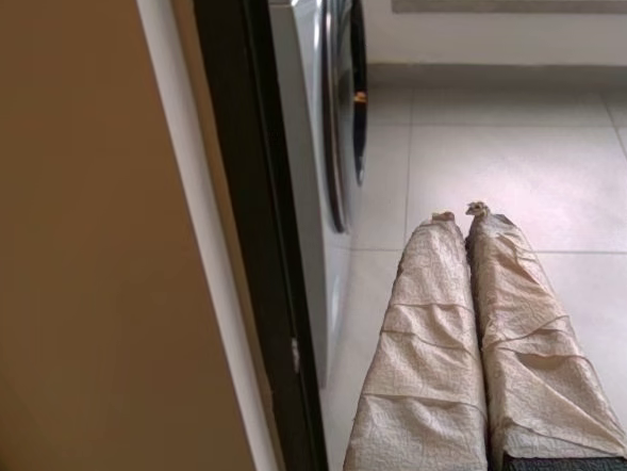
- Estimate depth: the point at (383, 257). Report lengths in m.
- 1.650 m
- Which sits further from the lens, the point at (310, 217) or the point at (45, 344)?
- The point at (310, 217)
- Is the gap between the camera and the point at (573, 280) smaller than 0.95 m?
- No
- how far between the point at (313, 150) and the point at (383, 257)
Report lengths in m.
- 0.688 m
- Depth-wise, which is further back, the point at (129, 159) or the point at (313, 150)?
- The point at (313, 150)
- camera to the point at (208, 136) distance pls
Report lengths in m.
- 0.616 m
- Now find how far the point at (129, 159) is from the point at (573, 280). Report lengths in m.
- 1.214 m
